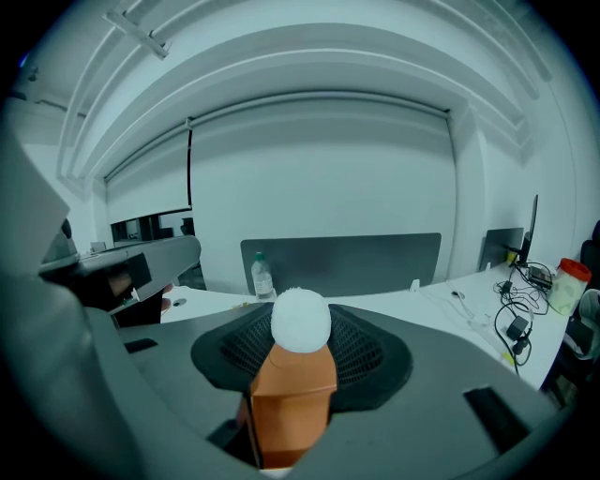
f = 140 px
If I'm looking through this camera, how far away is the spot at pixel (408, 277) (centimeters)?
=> 49.8 centimeters
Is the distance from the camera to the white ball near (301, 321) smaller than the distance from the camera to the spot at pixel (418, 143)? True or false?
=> True
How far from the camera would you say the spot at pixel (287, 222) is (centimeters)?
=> 76.5 centimeters
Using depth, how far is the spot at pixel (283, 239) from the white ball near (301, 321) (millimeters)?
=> 417 millimeters
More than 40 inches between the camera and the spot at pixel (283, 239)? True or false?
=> False
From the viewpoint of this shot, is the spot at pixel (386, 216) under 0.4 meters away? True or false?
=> False
